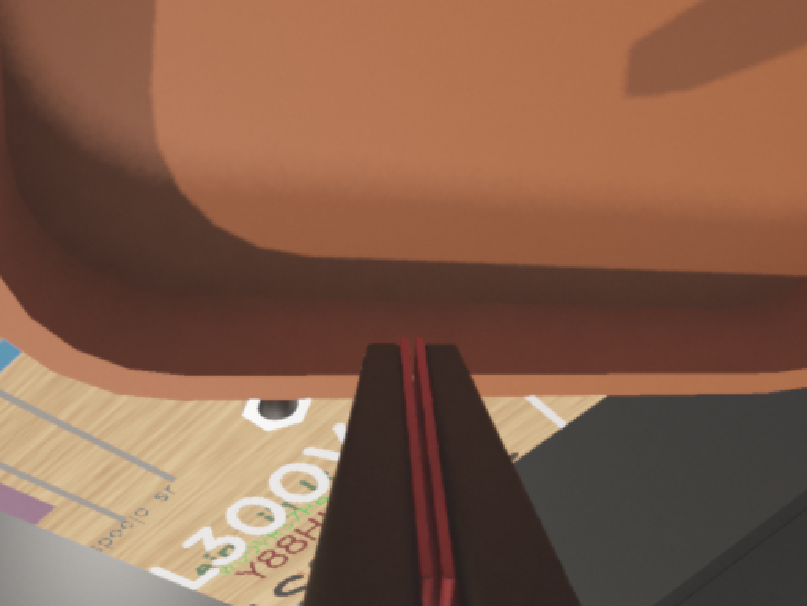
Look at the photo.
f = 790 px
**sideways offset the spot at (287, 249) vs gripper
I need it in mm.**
Left 25mm.

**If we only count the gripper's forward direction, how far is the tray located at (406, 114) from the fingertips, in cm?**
6.3cm.

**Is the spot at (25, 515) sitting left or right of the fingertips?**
Left.

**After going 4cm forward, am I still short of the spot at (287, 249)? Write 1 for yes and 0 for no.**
1

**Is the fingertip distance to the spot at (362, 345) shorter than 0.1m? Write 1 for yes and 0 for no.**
1

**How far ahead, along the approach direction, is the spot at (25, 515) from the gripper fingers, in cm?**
5.9cm.

